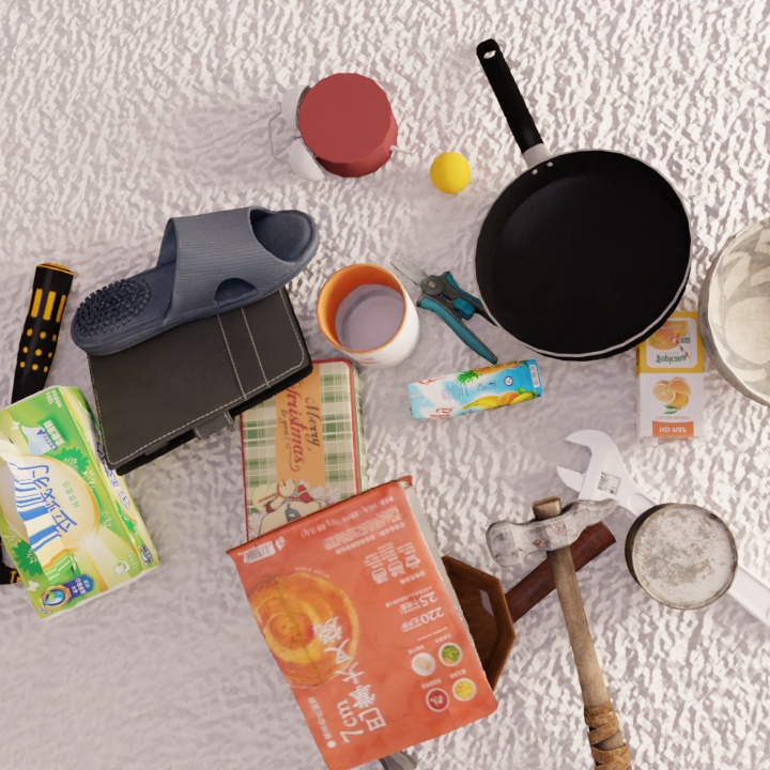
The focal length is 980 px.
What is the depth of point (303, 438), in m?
0.90
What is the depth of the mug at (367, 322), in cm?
91.1
